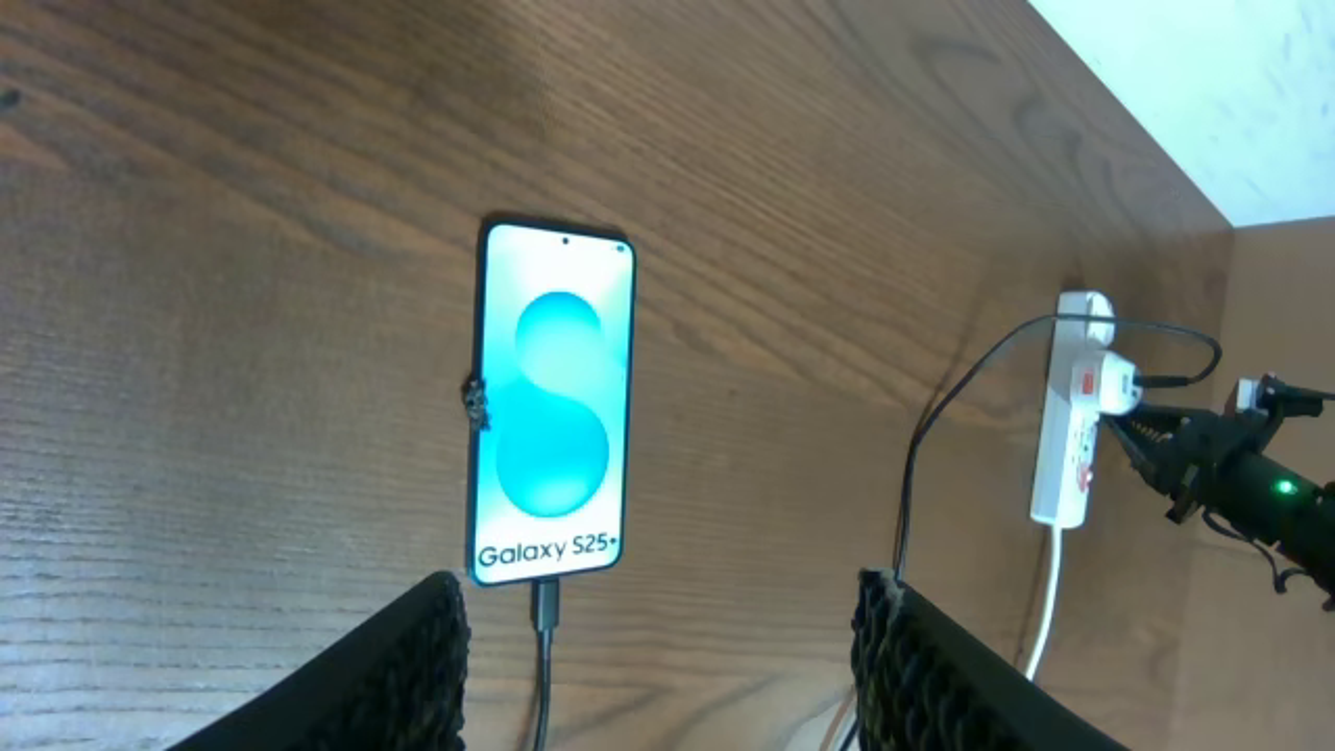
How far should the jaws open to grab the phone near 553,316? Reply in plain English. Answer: I'd say 0.074 metres.
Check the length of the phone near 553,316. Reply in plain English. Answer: 0.159 metres, roughly.
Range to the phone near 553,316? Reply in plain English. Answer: Somewhere near 0.301 metres.
